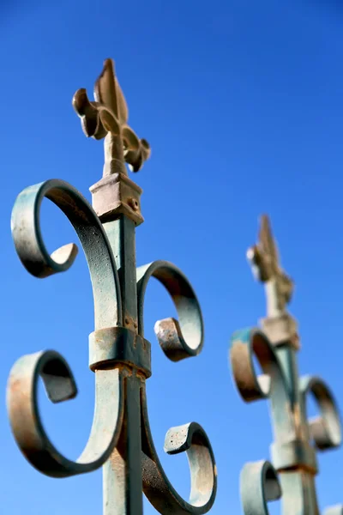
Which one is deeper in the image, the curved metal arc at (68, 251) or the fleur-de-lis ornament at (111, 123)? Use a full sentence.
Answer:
For the fleur-de-lis ornament at (111, 123) versus the curved metal arc at (68, 251), the deeper object is the fleur-de-lis ornament.
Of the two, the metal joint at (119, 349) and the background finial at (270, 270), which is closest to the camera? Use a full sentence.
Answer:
Of the metal joint at (119, 349) and the background finial at (270, 270), the one in front from the camera's view is the metal joint.
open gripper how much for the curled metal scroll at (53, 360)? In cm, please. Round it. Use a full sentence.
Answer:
A grasp on the curled metal scroll at (53, 360) requires a jaw opening of about 10 cm.
